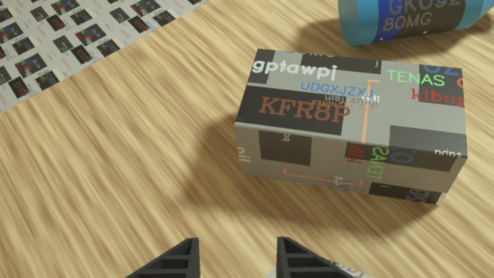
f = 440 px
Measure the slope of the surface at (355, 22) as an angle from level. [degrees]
90
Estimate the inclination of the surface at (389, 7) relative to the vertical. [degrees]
32
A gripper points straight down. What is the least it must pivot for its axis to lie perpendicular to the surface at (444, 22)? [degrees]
84
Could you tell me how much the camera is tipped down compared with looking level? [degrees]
54
